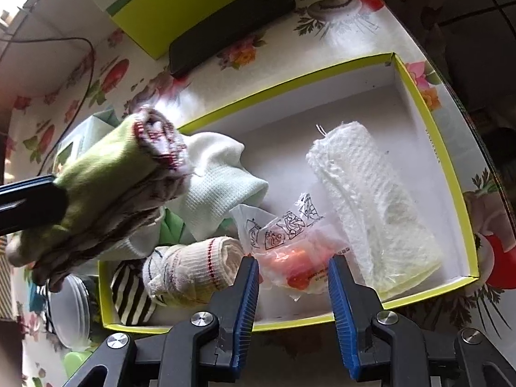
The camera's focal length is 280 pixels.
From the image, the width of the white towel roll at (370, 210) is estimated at 1.7 in.
